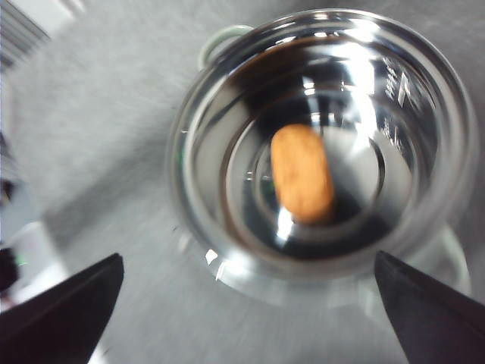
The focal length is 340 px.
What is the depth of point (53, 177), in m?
0.523
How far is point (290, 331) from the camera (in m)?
0.351
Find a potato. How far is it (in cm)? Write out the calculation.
Position in the image: (304, 186)
Opposite edges: (292, 124), (310, 223)
Apparent span = √((310 - 292)² + (223 - 124)²) = 101 px
True span ≈ 9.5 cm
Distance from the camera = focal length × true span / apparent span = 340 × 9.5 / 101 = 32.0 cm
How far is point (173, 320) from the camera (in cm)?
39.2
